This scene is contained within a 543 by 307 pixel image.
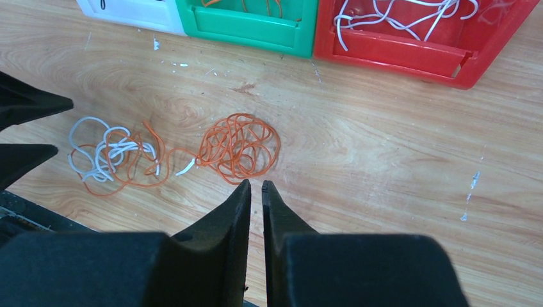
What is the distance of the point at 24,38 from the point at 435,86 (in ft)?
1.546

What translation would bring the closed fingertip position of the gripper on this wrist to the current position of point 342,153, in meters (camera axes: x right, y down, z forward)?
(0.073, -0.018, 0.101)

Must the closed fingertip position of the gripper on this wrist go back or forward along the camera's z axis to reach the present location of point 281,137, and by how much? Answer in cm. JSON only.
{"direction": "forward", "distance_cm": 11.5}

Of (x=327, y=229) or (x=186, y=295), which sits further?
(x=327, y=229)

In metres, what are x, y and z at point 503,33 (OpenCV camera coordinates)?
(0.142, -0.072, 0.165)

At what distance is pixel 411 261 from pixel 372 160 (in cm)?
22.5

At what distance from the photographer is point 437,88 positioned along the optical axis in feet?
0.755

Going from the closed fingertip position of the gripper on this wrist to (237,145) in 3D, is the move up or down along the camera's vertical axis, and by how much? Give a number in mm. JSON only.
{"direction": "up", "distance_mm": 26}

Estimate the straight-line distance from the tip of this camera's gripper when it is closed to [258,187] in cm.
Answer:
12.2

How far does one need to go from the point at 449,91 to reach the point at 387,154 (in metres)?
0.072

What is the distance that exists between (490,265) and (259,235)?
0.197 meters

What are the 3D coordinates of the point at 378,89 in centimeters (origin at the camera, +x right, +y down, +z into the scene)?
(9.6, -5.5, 24.2)

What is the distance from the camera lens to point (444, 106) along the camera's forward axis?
0.229m

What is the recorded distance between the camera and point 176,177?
293 mm

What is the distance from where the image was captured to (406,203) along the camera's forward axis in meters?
0.238

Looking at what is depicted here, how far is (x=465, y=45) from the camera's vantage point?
20.3cm

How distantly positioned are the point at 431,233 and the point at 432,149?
0.072m

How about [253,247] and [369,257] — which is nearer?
[369,257]

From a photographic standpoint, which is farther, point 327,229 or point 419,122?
point 327,229

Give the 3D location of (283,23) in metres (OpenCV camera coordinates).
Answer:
(0.012, -0.101, 0.215)

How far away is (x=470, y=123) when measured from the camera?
0.225m

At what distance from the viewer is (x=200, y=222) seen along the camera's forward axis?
0.295ft

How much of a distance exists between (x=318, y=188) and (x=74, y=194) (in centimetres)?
28.9

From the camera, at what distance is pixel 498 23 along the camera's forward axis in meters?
0.166

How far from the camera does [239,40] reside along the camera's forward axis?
0.239 metres

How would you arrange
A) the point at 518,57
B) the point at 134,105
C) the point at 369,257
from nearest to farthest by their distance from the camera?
the point at 369,257 < the point at 518,57 < the point at 134,105

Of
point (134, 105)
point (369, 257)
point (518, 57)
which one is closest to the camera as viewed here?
point (369, 257)
